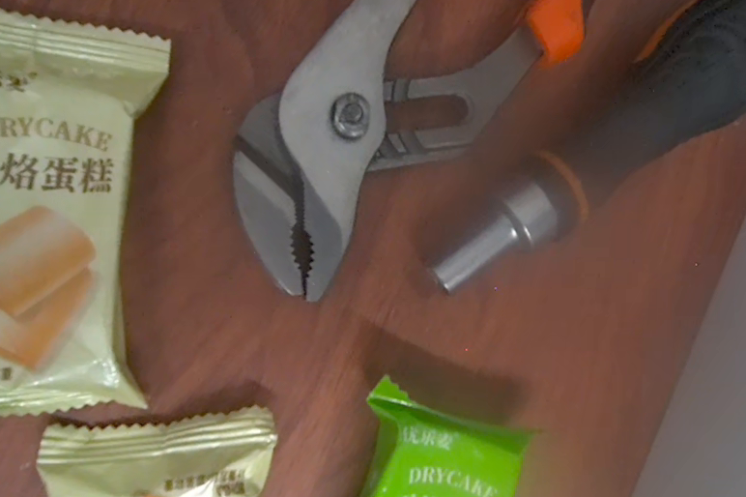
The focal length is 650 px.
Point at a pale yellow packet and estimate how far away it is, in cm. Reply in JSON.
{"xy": [35, 95], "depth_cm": 14.3}
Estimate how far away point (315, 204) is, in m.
0.167
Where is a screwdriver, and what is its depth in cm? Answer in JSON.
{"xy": [731, 50], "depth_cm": 18.6}
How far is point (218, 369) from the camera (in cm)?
17.1
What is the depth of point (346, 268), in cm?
18.1
